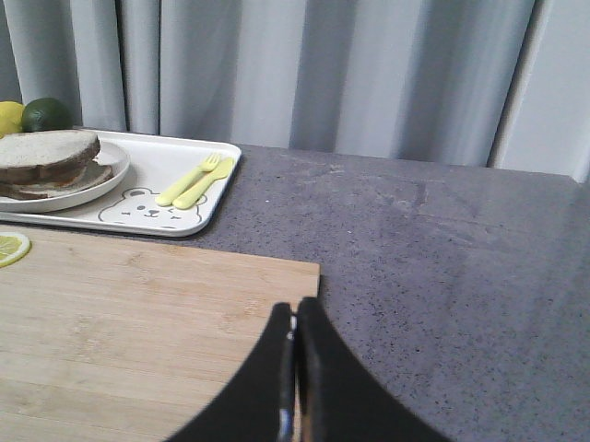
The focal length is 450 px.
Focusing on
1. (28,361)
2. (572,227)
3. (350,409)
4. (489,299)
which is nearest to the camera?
(350,409)

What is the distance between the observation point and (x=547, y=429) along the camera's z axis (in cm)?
31.3

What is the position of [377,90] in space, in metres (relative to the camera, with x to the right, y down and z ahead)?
(0.134, -0.188, 0.715)

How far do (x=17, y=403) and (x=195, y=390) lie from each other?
110mm

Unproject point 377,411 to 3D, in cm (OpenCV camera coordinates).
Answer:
(1.2, 2.9, 6.7)

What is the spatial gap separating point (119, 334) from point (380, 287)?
0.236 m

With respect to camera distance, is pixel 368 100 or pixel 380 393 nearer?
pixel 380 393

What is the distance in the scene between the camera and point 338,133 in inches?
29.72

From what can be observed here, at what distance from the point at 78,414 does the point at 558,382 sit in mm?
342

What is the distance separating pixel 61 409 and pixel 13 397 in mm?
34

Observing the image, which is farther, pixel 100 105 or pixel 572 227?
pixel 100 105

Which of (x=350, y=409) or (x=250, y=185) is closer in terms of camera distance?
(x=350, y=409)

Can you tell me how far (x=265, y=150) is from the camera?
0.737m

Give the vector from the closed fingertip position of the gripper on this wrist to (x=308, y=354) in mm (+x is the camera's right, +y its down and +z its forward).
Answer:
(0, -5, -31)

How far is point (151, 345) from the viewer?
1.097 feet

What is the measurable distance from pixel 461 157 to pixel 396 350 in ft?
1.527

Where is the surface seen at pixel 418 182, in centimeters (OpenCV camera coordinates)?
(18.4, -4.1, 66.4)

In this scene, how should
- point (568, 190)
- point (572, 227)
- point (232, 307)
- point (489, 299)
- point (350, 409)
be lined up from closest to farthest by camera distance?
point (350, 409) → point (232, 307) → point (489, 299) → point (572, 227) → point (568, 190)

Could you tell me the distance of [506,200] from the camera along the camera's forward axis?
62.9 centimetres

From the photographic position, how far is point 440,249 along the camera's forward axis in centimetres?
50.8

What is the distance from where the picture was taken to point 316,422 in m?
0.065

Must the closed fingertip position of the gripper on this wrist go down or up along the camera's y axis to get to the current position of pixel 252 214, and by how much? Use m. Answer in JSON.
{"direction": "up", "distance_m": 0.028}

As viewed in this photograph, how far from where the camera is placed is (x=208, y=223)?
522 millimetres

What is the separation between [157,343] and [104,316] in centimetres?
5.4

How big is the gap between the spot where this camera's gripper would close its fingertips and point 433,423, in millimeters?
244

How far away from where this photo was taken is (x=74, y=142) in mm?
546

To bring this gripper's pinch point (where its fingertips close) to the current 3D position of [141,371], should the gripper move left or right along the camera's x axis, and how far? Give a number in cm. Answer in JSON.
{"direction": "left", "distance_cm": 10.6}
